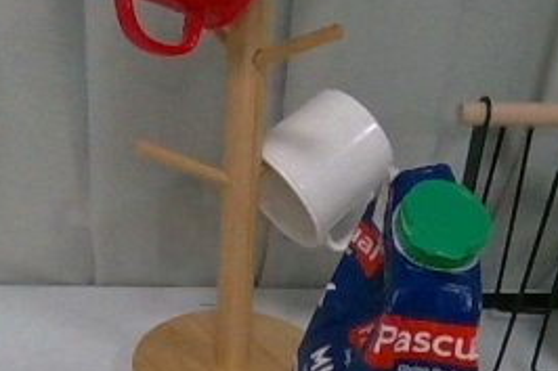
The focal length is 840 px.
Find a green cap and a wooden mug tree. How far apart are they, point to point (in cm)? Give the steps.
Green cap: at (441, 223), depth ≈ 28.2 cm
Wooden mug tree: at (208, 369), depth ≈ 53.3 cm
Offset across the image ≈ 10.1 cm
Depth offset = 53.3 - 28.2 = 25.1 cm
Total distance = sqrt(offset across the image^2 + depth offset^2) = sqrt(10.1^2 + 25.1^2) = 27.1 cm
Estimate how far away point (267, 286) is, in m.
0.646
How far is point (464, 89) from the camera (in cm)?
54.7
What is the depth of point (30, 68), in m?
0.524
